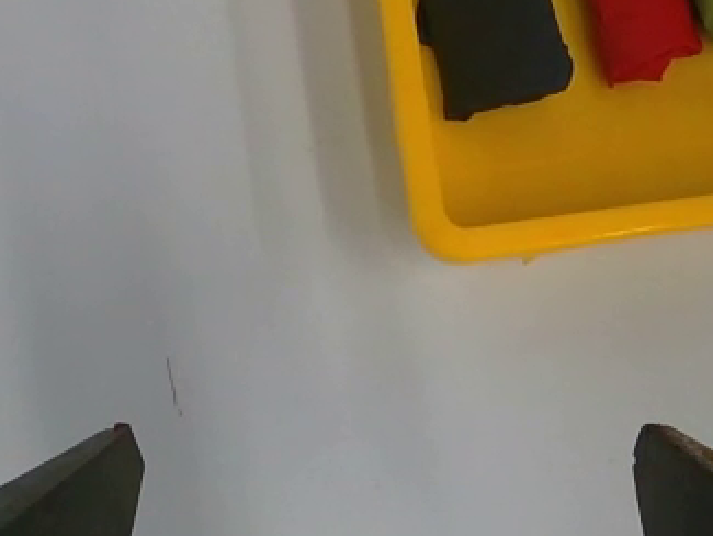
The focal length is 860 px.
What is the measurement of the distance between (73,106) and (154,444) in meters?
0.145

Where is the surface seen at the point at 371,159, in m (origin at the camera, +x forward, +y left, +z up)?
(0.372, -0.007, 0.046)

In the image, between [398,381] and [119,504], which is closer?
[119,504]

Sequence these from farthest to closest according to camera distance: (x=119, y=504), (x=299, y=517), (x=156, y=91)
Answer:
1. (x=156, y=91)
2. (x=299, y=517)
3. (x=119, y=504)

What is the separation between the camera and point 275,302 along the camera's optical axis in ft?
1.174

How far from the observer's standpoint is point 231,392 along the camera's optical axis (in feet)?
1.147

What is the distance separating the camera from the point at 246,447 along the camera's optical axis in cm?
34.6

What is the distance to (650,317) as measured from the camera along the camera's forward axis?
36.4cm

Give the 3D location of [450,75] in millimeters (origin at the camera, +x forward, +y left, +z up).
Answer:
(364, -40, 79)

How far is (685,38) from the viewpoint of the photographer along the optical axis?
1.183ft

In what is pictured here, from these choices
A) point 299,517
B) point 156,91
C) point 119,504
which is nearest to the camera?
point 119,504

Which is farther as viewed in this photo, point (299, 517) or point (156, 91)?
point (156, 91)

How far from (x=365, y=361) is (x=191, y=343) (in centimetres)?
7.1

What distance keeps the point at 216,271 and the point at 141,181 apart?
49 millimetres

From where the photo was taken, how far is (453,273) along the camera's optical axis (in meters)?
0.364

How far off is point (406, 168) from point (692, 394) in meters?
0.161

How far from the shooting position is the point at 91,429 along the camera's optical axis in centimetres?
34.4

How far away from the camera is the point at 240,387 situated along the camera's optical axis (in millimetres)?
350

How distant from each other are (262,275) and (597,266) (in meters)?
0.143

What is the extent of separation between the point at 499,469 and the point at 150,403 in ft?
0.477

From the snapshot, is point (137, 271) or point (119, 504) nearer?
point (119, 504)

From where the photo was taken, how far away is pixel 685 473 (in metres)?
0.122

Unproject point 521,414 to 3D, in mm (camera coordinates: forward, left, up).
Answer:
(353, -69, -61)
